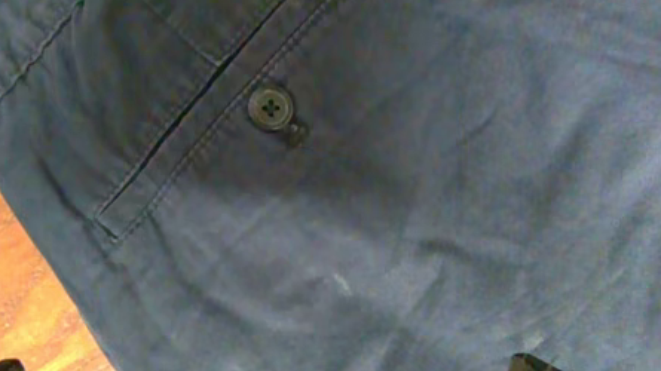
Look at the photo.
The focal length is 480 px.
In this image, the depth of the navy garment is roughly 6.6 inches.
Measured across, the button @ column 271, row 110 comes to 0.6 inches.
